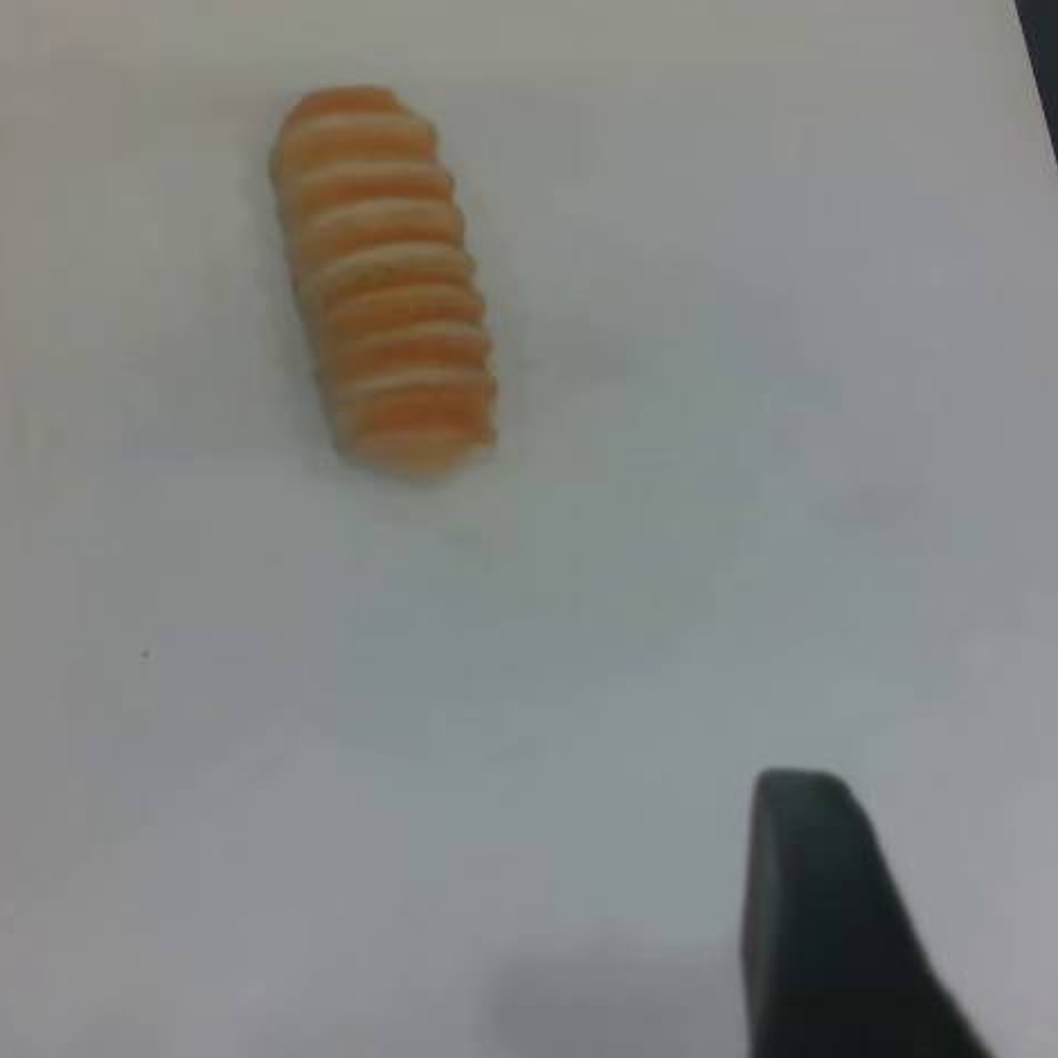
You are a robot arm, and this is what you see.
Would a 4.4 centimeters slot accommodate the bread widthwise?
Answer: no
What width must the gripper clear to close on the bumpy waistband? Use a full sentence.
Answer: I don't see any bumpy waistband in this image.
